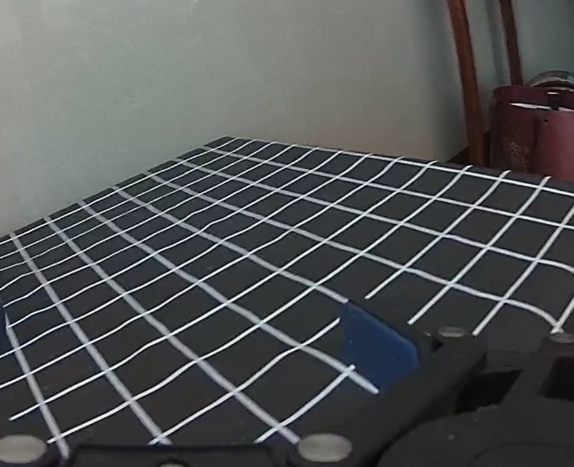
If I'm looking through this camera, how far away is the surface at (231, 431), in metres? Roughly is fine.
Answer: roughly 0.24 metres
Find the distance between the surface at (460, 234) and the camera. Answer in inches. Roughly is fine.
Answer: roughly 14 inches
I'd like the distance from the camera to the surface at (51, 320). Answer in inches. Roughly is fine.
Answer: roughly 14 inches
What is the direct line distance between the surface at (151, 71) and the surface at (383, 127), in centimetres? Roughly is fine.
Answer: roughly 47 centimetres
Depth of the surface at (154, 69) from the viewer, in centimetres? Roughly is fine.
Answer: roughly 63 centimetres
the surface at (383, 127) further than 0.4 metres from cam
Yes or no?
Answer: yes
